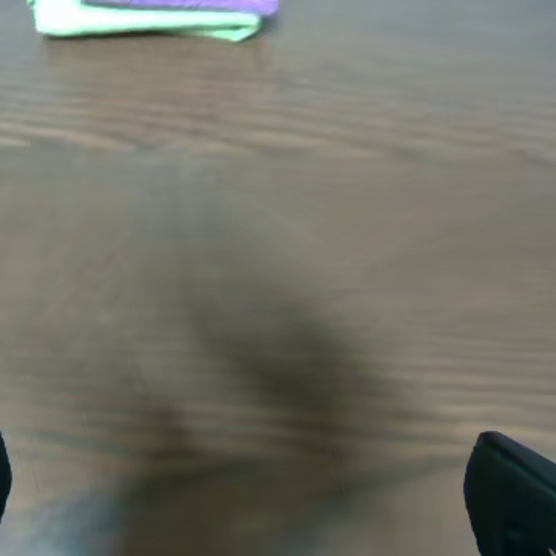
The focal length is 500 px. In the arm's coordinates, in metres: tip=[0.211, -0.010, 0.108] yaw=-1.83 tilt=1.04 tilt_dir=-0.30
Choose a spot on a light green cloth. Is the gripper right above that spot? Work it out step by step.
Light green cloth: pixel (237, 25)
Where the gripper would land: (205, 533)
Gap right in the picture ≈ 0.008 m
Gap up in the picture ≈ 0.320 m
Picture right, in the arm's axes = (cos(yaw), sin(yaw)) = (cos(-1.83), sin(-1.83)) = (-0.256, -0.967)
Picture up, in the arm's axes = (-sin(yaw), cos(yaw)) = (0.967, -0.256)
Move = gap right * picture right + gap up * picture up = 0.008 * (-0.256, -0.967) + 0.320 * (0.967, -0.256) = (0.307, -0.090) m
Target = tip + move = (0.211, -0.010) + (0.307, -0.090) = (0.518, -0.100) m
Distance to move = sqrt(0.307^2 + (-0.090)^2) = 0.320 m
Lined up (within 0.02 m)? 0.320 >= 0.02, so no
